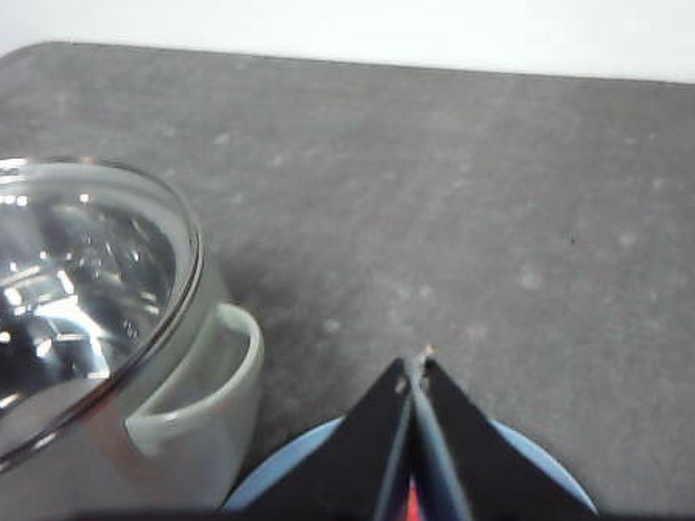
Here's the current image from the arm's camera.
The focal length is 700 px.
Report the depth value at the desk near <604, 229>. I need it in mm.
525 mm

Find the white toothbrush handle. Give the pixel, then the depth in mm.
This photo doesn't show any white toothbrush handle.

